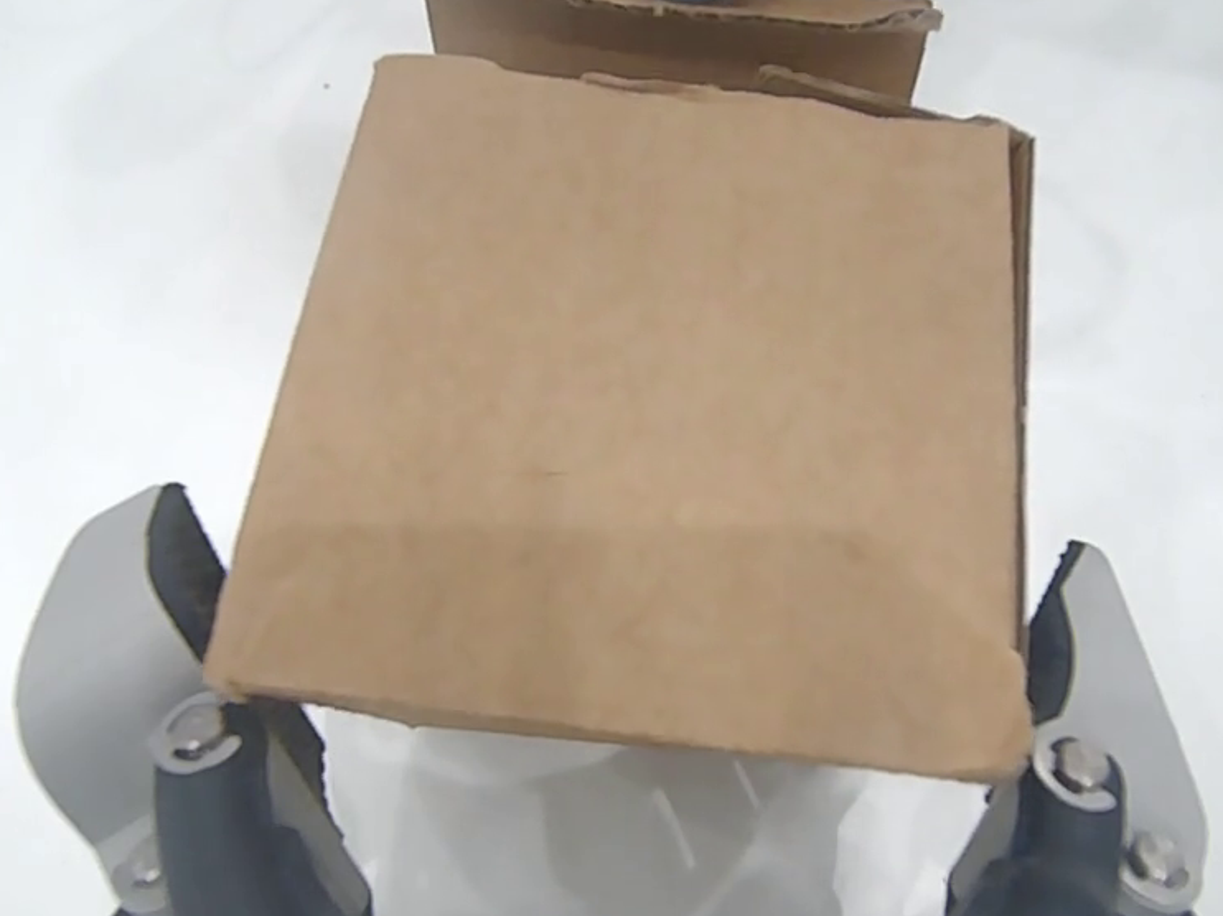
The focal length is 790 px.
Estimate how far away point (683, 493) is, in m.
0.081
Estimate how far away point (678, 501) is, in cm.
8.1
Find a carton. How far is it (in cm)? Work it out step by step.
Location: (656, 415)
Edge pixels: (300, 323), (1023, 396)
Span in the image = √((1023 - 300)² + (396 - 323)²) = 727 px
Real span ≈ 8.1 cm
Depth = focal length · real span / span in the image = 790 · 8.1 / 727 = 8.8 cm
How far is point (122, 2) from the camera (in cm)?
20.8
